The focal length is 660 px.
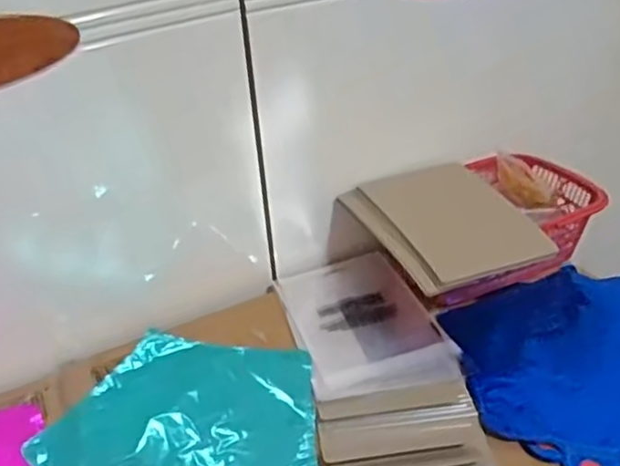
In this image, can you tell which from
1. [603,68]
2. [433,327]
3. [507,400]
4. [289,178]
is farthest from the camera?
[603,68]

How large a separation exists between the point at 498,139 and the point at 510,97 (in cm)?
5.2

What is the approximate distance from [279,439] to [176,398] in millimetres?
105

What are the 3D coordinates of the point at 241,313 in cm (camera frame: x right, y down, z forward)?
(-6.9, 8.4, 66.3)

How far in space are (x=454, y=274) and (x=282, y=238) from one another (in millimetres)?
181

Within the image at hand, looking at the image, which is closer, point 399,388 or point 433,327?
point 399,388

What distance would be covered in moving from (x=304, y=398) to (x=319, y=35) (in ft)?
1.069

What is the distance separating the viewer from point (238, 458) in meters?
0.495

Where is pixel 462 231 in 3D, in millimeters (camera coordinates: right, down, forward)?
(151, 1, 660)

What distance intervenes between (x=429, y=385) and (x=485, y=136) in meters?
0.408

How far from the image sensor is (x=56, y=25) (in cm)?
50.0

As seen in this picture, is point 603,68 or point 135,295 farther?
point 603,68

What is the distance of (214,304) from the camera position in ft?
2.413

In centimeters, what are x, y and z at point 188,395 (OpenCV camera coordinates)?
(-10.4, 14.0, 55.3)

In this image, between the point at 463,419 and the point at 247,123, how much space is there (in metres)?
0.320

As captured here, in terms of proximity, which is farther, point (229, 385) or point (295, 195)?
point (295, 195)

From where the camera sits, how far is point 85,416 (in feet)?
1.797

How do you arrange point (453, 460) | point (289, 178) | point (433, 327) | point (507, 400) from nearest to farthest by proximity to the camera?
point (453, 460) → point (507, 400) → point (433, 327) → point (289, 178)

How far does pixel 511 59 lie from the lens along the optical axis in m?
0.807

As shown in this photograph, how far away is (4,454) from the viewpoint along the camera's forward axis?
20.71 inches

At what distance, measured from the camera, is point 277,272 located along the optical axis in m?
0.707

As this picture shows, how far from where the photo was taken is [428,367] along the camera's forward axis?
0.573 meters

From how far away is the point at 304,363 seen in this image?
0.568m
